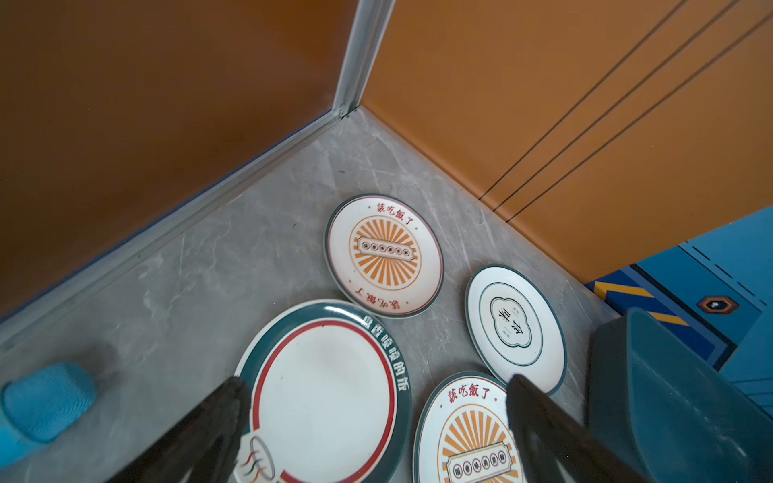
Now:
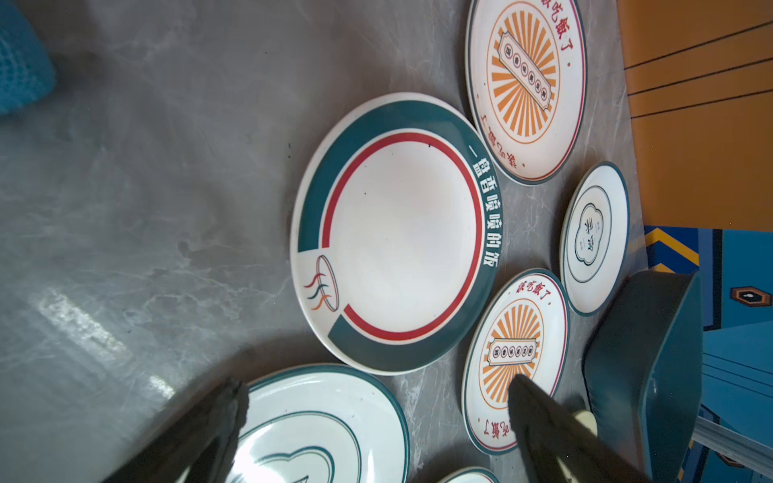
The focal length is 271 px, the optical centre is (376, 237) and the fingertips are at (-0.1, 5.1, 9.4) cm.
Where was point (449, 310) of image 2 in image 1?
[381, 443]
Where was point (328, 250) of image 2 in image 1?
[259, 431]
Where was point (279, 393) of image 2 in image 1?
out of view
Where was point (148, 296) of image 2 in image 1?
out of view
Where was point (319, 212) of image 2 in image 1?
[248, 405]
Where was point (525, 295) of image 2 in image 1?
[464, 401]
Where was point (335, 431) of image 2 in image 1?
out of view
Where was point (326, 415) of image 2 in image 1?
out of view
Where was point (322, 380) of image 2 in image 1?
out of view
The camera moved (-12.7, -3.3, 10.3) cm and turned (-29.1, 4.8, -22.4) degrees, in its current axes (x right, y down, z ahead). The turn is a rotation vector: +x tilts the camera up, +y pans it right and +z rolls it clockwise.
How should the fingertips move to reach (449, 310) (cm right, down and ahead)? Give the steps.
Same point in image 1: (381, 443)
Lens distortion: small
Corrected for the turn = (381, 443) rotated by (29.1, -4.8, 22.4) degrees = (319, 265)
Shift in x = 319 - 449 = -130 px
Pixels from centre = 319 - 376 = -57 px
Depth = (focal length × move right - pixels from centre × move ahead) / shift = (271 × (-12.7) - (-57) × 10.3) / (-130) = (-3441.7 - (-587.1)) / (-130) = -2854.6 / (-130) = 22.0 cm
Right of the camera ≈ 5.9 cm
Down from the camera ≈ 5.6 cm
Offset = (right, down, depth) - fingertips = (5.9, 5.6, 22.0) - (-0.1, 5.1, 9.4) = (6.0, 0.5, 12.6) cm
Between the fingers? no
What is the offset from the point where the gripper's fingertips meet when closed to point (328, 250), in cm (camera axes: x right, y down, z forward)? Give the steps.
Same point in image 1: (259, 431)
Lens distortion: small
Corrected for the turn = (259, 431) rotated by (29.1, -4.8, 22.4) degrees = (218, 222)
Shift in x = 218 - 328 = -110 px
Pixels from centre = 218 - 376 = -158 px
Depth = (focal length × move right - pixels from centre × move ahead) / shift = (271 × (-12.7) - (-158) × 10.3) / (-110) = (-3441.7 - (-1627.4)) / (-110) = -1814.3 / (-110) = 16.5 cm
Right of the camera = (x - centre x) × depth / focal length = (328 - 376) × 16.5 / 271 = -2.9 cm
Down from the camera = (y - centre y) × depth / focal length = (250 - 237) × 16.5 / 271 = 0.8 cm
Offset = (right, down, depth) - fingertips = (-2.9, 0.8, 16.5) - (-0.1, 5.1, 9.4) = (-2.8, -4.3, 7.1) cm
Between the fingers? no
